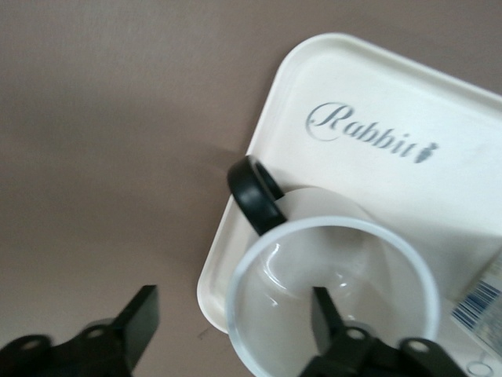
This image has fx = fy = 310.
In this wrist-camera image, is the black loop handle farther from the camera than the cup or closer to it? closer
Quick one: is the cup right or left of the gripper in the frame? right
What direction should the gripper shift laterally to get closer to the black loop handle? right
